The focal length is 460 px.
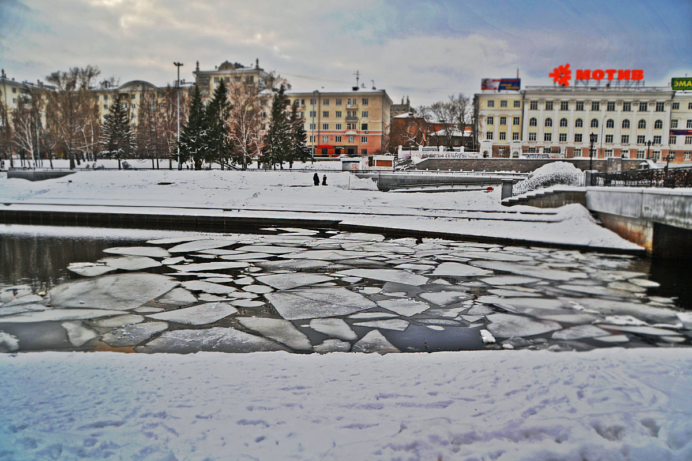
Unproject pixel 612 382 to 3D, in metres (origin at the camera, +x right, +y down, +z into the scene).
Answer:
(2.60, 1.49, 4.53)

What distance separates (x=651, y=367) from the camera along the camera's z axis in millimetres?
4934

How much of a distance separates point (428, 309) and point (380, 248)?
22.7 feet

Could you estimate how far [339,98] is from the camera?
261ft

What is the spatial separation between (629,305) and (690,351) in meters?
2.94

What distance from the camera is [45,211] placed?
22.3 meters

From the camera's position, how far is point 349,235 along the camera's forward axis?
17891 mm

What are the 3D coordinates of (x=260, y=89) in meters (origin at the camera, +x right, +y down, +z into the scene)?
(-13.63, -22.59, 74.44)

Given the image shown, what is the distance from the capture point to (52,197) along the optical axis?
98.5 ft

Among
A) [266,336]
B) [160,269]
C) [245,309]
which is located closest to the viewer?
[266,336]

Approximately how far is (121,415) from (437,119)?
265 ft

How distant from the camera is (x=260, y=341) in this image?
626 cm

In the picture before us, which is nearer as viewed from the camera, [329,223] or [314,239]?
[314,239]

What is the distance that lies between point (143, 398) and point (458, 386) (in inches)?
114

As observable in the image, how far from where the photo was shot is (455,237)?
17047mm

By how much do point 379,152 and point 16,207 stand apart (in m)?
60.5

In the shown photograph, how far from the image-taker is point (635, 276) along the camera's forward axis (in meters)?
11.2

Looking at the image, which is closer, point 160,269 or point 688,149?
point 160,269

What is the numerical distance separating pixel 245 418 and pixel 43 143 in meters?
68.5

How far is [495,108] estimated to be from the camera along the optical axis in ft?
250

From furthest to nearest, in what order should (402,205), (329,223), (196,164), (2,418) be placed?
(196,164)
(402,205)
(329,223)
(2,418)

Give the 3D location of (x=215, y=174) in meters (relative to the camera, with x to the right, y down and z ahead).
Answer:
(-9.93, -4.25, 35.47)

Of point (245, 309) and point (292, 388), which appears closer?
point (292, 388)
